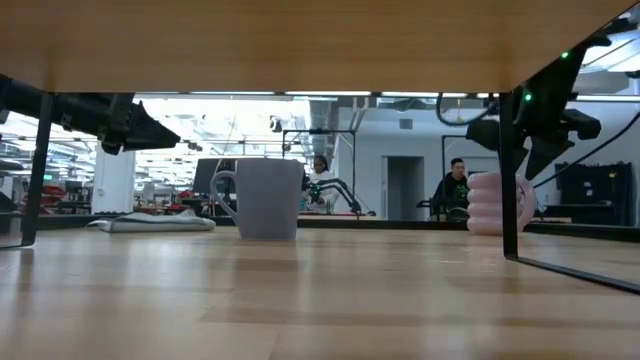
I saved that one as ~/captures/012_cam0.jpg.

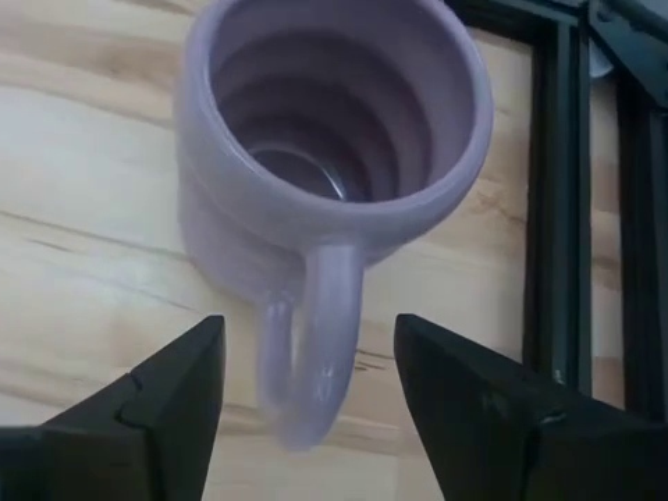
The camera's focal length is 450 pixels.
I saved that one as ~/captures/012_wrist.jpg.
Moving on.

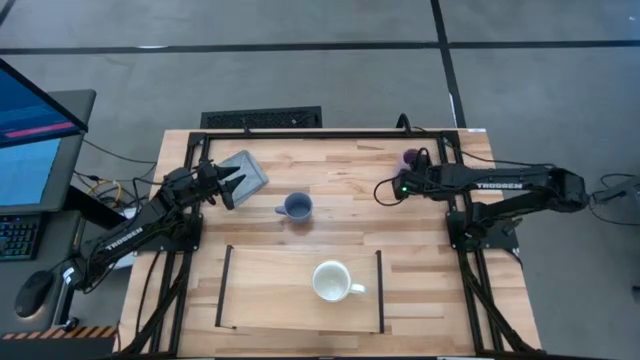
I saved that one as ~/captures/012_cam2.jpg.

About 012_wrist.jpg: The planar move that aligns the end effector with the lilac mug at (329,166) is 0.7 inches right and 0.8 inches up.
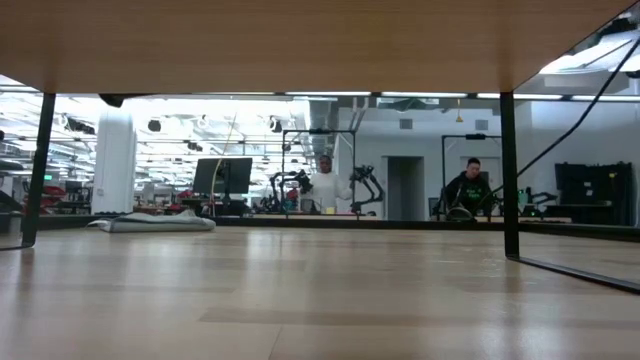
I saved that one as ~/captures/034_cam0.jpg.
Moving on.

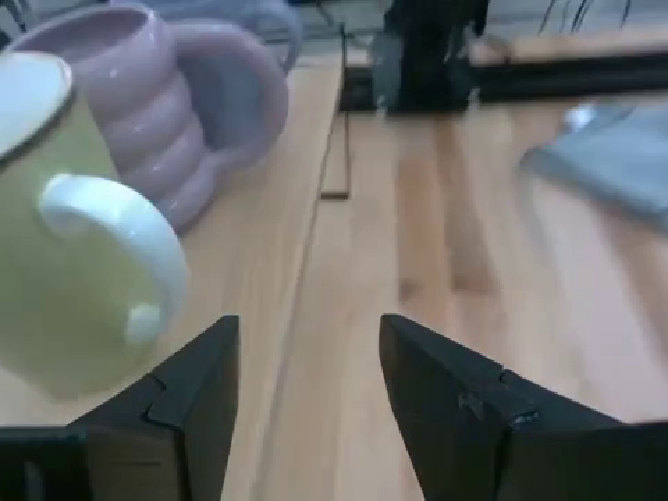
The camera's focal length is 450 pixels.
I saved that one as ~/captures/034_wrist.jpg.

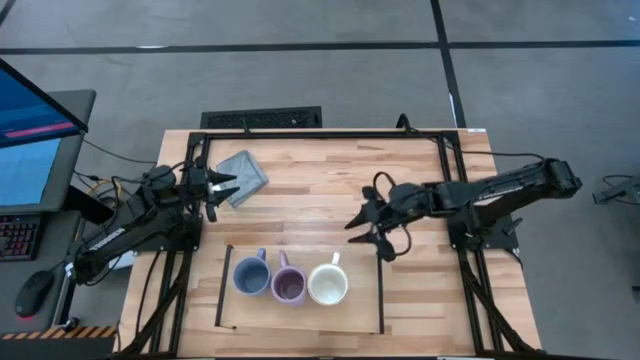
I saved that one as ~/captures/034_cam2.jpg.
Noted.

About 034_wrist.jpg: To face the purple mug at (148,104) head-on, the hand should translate 2.7 inches left and 1.8 inches up.
